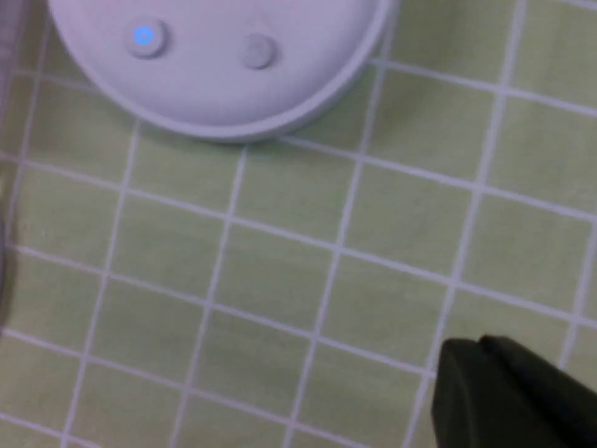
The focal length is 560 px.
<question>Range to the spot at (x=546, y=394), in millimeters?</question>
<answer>~91 mm.</answer>
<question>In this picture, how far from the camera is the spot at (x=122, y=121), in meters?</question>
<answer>~0.241 m.</answer>
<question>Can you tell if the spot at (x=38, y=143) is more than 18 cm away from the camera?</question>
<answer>Yes.</answer>
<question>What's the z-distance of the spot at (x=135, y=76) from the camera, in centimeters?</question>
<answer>~21.0 cm.</answer>
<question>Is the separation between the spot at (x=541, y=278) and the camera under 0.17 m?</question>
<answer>No.</answer>
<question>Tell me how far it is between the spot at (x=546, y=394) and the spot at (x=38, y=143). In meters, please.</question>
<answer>~0.225 m.</answer>
